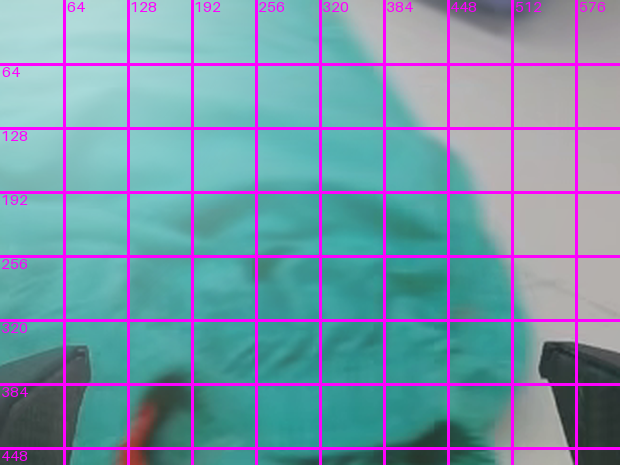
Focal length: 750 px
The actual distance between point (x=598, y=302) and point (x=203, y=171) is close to 15.4 centimeters.
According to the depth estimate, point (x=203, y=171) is 27.4 centimeters from the camera.
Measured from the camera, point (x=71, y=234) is 23.0 centimeters away.
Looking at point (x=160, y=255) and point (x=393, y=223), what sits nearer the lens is point (x=160, y=255).
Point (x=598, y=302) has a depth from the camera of 28.6 centimeters.
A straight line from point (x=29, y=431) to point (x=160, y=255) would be 15.7 centimeters long.
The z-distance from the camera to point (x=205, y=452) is 17.0 centimeters.
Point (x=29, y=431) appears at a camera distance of 7.6 centimeters.
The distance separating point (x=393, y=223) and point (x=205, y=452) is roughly 12.8 centimeters.
